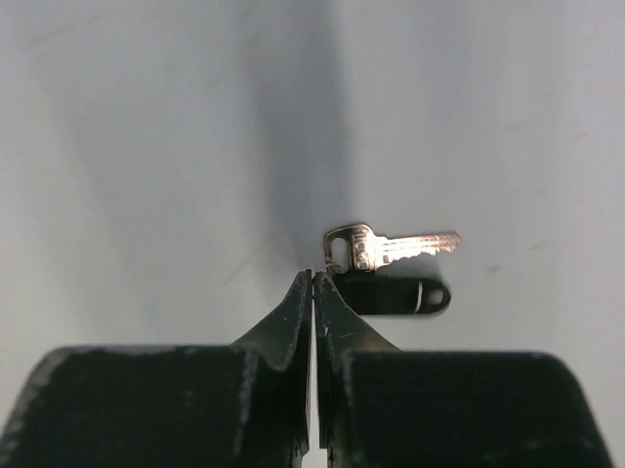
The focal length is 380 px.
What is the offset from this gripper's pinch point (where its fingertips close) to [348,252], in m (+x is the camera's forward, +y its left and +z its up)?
(0.003, -0.014, 0.011)

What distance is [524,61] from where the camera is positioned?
0.415 feet

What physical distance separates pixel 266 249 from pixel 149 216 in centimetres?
4.8

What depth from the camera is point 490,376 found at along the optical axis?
33mm

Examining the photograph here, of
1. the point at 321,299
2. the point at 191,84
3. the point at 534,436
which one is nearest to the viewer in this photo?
the point at 534,436

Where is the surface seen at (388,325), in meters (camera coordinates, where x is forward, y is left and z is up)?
(0.166, -0.031, -0.039)

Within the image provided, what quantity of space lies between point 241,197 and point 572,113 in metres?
0.123

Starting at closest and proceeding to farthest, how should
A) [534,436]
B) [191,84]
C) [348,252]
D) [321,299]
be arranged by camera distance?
[534,436], [321,299], [191,84], [348,252]

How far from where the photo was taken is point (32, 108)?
136mm

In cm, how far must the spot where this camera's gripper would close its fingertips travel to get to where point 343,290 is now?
1.5

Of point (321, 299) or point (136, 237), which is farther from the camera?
point (136, 237)

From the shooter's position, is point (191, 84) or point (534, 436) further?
point (191, 84)

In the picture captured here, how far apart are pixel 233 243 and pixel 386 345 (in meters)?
0.092

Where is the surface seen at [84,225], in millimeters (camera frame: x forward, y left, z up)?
(153, 94, 4)

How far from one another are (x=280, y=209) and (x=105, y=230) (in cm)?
7.2

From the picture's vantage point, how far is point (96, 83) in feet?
0.435

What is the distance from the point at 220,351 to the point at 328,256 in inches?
4.74

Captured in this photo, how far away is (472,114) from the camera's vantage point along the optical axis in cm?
13.3

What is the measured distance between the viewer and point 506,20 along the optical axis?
122 millimetres

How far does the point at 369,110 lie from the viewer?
134mm

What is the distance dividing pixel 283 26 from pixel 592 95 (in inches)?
4.24

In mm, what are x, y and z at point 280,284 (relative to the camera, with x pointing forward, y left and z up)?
(161, 15, -20)

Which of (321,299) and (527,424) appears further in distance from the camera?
(321,299)

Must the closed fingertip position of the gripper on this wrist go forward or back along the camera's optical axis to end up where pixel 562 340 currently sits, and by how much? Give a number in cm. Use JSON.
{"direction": "forward", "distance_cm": 1.9}

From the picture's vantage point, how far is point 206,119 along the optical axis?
0.136 metres

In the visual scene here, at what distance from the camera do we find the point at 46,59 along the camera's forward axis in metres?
0.130

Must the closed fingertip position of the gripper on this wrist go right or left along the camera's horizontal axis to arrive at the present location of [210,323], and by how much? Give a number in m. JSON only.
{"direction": "left", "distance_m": 0.046}
